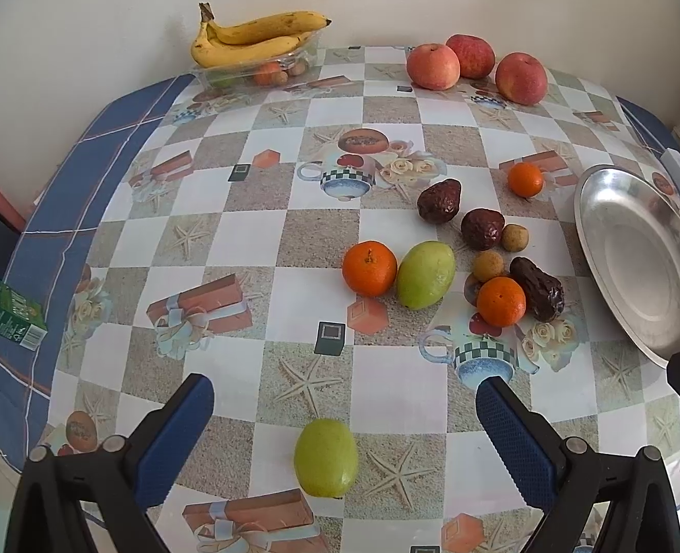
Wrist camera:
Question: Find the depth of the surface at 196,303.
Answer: I'd estimate 9.5 inches.

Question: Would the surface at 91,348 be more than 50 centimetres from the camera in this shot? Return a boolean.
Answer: False

